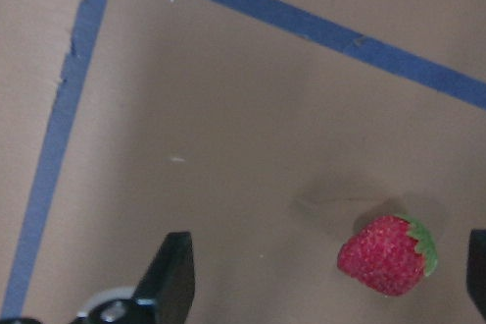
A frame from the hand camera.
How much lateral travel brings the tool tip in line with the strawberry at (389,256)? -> Right by 2.5 cm.
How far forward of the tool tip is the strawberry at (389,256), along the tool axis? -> Approximately 2.2 cm.
